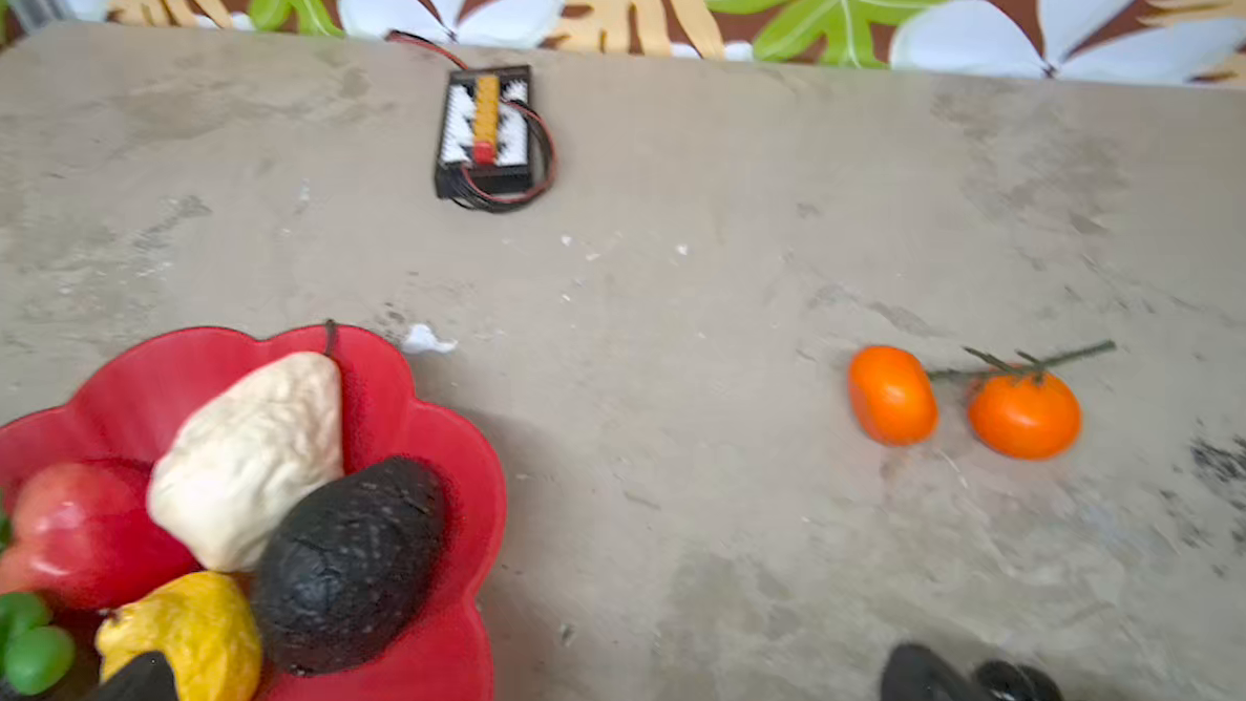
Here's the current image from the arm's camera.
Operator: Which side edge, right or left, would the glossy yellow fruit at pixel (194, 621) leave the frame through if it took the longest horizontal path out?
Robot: Right.
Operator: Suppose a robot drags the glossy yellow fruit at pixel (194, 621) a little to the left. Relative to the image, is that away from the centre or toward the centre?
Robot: Away from the centre.
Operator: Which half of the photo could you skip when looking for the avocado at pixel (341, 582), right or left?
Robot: Right.
